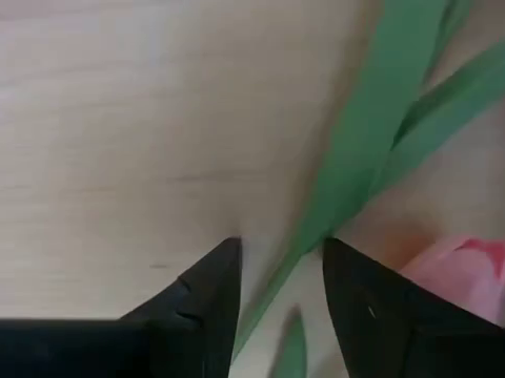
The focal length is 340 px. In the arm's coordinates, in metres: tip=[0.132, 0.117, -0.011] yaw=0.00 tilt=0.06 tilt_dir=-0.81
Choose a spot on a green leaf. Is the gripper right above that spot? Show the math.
Green leaf: at (290, 361)
Where the gripper would land: (282, 239)
Error right in the image ≈ 0.004 m
Error up in the image ≈ -0.054 m
Image right, in the arm's axes = (cos(yaw), sin(yaw)) = (cos(0.00), sin(0.00)) = (1.000, 0.000)
Image up, in the arm's axes = (-sin(yaw), cos(yaw)) = (0.000, 1.000)
Move = error right · image right + error up · image up = 0.004 · (1.000, 0.000) + (-0.054) · (0.000, 1.000) = (0.004, -0.054) m
Target = tip + move = (0.132, 0.117) + (0.004, -0.054) = (0.136, 0.063) m
Distance to move = √(0.004² + (-0.054)²) = 0.054 m
Lined up (within 0.02 m)? 0.054 ≥ 0.02, so no
